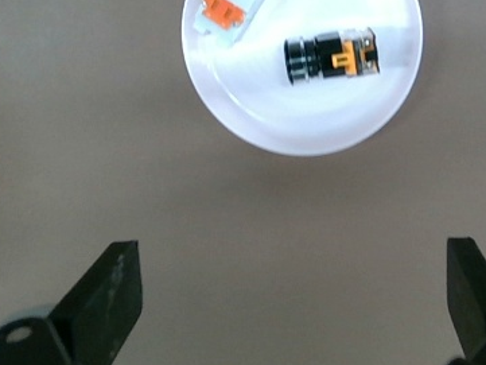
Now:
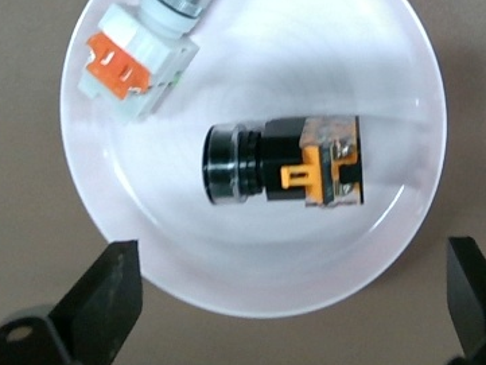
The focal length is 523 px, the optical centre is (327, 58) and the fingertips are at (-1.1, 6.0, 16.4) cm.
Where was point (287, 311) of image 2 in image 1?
[330, 148]
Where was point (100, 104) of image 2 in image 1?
[208, 37]
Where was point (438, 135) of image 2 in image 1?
[418, 34]
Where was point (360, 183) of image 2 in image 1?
[376, 61]
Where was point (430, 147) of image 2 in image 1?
[413, 41]
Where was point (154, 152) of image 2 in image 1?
[240, 66]
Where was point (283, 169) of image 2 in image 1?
[333, 56]
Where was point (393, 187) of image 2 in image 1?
[393, 68]
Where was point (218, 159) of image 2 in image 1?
[295, 56]
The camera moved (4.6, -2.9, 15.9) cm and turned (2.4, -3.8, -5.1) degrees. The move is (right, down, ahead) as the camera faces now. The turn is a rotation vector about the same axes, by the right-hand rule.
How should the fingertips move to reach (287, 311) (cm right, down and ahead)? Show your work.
In image 1: (330, 148)
Lens distortion: small
Without the rotation = (330, 148) rotated by (-2.4, 3.8, 5.1) degrees = (356, 172)
Disparity in y = 172 - 311 = -139 px
Pixels from centre = 172 - 58 = 114 px
Depth = (focal length * move down - pixels from centre * move ahead) / disparity = (523 * (-2.9) - 114 * 15.9) / (-139) = (-1516.7 - 1812.6) / (-139) = -3329.3 / (-139) = 24.0 cm
Right of the camera = (x - centre x) * depth / focal length = (287 - 327) * 24.0 / 523 = -1.8 cm
Down from the camera = (y - centre y) * depth / focal length = (311 - 58) * 24.0 / 523 = 11.6 cm
From the fingertips = (right, down, depth) - fingertips = (-1.8, 11.6, 24.0) - (-1.1, 6.0, 16.4) = (-0.7, 5.6, 7.6) cm
Between the fingers? no
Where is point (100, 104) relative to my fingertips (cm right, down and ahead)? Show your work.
In image 1: (208, 37)
Lens distortion: small
Without the rotation = (208, 37) rotated by (-2.4, 3.8, 5.1) degrees = (245, 50)
Disparity in x = 245 - 100 = 145 px
Pixels from centre = 245 - 327 = -82 px
Depth = (focal length * move right - pixels from centre * move ahead) / disparity = (523 * 4.6 - (-82) * 15.9) / 145 = (2405.8 - (-1303.8)) / 145 = 3709.6 / 145 = 25.6 cm
Right of the camera = (x - centre x) * depth / focal length = (100 - 327) * 25.6 / 523 = -11.1 cm
Down from the camera = (y - centre y) * depth / focal length = (104 - 58) * 25.6 / 523 = 2.3 cm
From the fingertips = (right, down, depth) - fingertips = (-11.1, 2.3, 25.6) - (-1.1, 6.0, 16.4) = (-10.0, -3.7, 9.2) cm
Between the fingers? no
